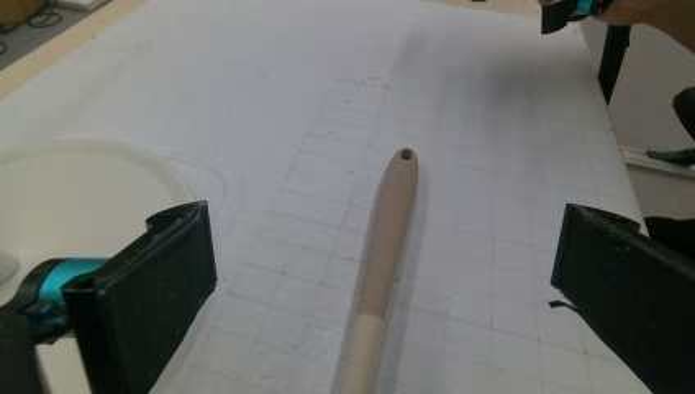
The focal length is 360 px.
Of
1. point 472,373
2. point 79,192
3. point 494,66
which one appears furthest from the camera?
point 494,66

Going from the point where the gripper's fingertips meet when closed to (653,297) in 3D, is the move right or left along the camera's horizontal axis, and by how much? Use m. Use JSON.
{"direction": "right", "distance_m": 0.048}

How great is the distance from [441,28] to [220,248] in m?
0.334

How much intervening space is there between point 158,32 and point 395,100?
26.6 centimetres

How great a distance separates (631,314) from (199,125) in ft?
0.937

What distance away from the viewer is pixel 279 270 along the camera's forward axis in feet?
0.674

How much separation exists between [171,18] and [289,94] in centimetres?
19.8

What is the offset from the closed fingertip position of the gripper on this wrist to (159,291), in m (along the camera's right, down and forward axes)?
(-0.045, 0.010, -0.048)

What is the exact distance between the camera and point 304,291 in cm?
19.8

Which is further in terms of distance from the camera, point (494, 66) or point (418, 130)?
point (494, 66)

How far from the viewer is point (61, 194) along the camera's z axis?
221 millimetres

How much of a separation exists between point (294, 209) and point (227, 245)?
47mm

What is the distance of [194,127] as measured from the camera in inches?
11.04

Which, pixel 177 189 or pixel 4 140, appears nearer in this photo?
pixel 177 189

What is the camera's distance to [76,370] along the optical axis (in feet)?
0.533

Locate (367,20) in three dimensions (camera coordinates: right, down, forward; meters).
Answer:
(0.023, -0.199, 0.400)

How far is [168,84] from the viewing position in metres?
0.315

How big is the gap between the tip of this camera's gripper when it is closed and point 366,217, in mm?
117

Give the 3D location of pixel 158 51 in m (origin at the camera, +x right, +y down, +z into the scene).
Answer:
(-0.187, -0.143, 0.348)

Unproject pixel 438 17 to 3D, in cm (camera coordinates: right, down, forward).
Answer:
(10.4, -20.7, 40.8)

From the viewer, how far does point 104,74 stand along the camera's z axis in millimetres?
322

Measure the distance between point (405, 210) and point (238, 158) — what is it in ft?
0.421

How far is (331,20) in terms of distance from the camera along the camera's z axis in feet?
1.306

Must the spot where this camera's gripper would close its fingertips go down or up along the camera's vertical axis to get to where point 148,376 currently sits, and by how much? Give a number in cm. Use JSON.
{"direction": "down", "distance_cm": 2.4}

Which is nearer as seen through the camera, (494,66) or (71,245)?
(71,245)

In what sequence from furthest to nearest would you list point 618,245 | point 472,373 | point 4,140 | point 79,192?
point 4,140, point 79,192, point 472,373, point 618,245

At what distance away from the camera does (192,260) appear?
78mm
